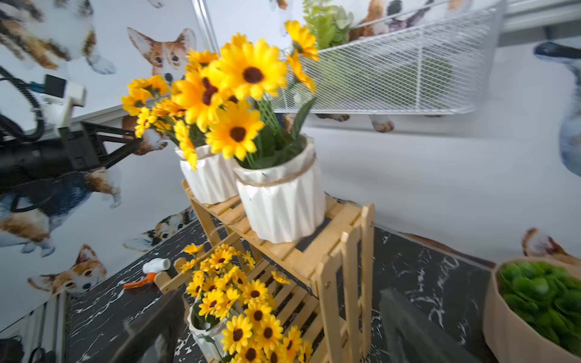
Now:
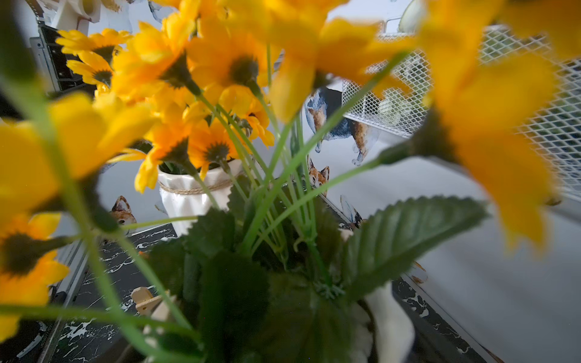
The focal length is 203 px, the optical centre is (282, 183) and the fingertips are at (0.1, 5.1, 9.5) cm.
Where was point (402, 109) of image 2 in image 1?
[307, 97]
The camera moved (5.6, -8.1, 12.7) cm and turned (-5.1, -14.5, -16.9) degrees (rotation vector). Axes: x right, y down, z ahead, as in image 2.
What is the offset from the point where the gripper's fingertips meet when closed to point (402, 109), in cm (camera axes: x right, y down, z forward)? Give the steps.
Match in image 1: (307, 97)
Lens distortion: small, but non-square pixels can throw off triangulation
Estimated depth ≈ 25.5 cm
Right of the camera ≈ 15.2 cm
Down from the camera ≈ -8.7 cm
Offset = (right, down, depth) - fingertips = (15.2, -8.7, 25.5) - (0.1, 5.1, 9.5) = (15.1, -13.8, 16.0) cm
Is that point where the fingertips would close? no
